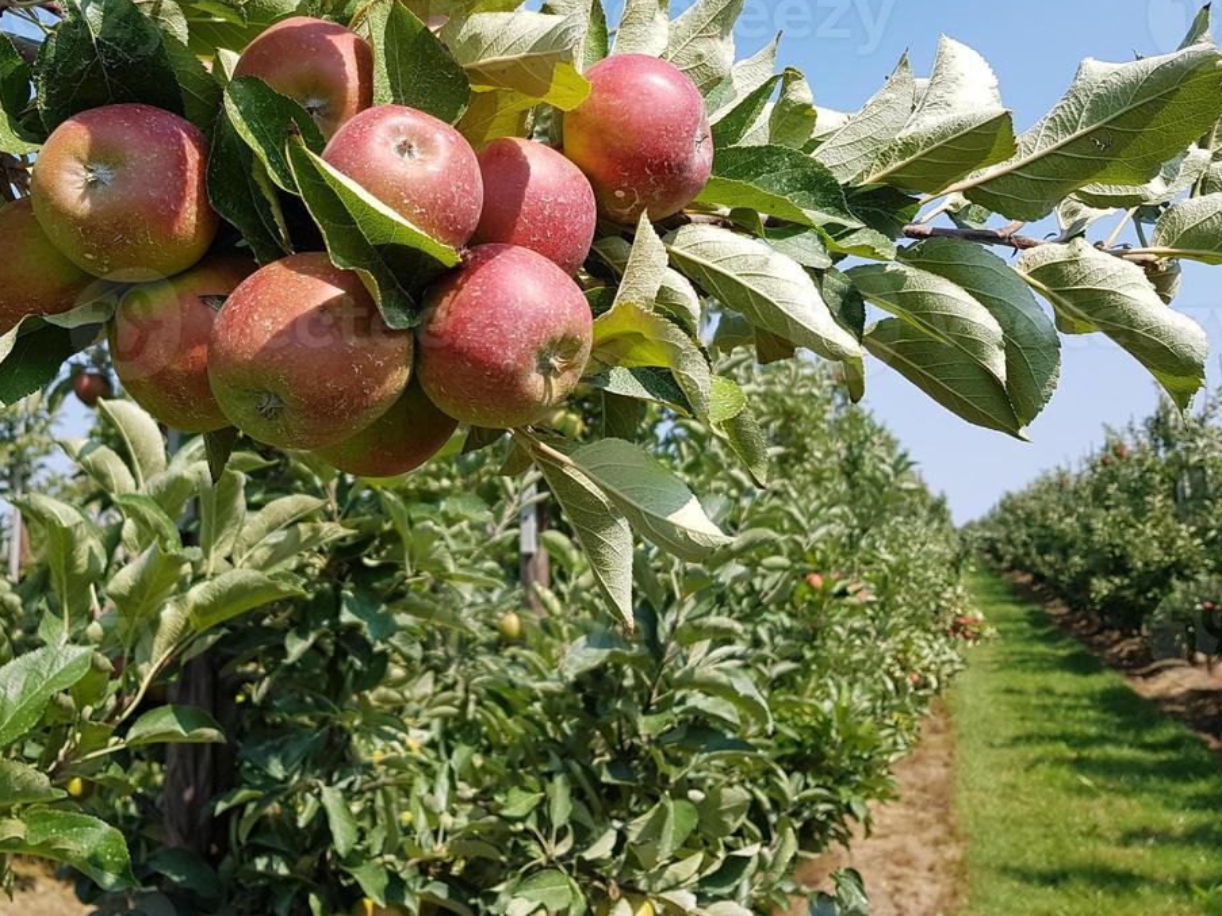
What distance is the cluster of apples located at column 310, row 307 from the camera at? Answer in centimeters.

46.8

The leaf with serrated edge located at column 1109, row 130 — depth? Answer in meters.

0.605

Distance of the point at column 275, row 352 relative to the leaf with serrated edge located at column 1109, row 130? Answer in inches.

14.3

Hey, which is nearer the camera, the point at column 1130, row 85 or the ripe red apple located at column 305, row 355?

ripe red apple located at column 305, row 355

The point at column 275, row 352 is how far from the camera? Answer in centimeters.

46.3

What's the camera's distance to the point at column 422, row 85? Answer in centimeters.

51.6

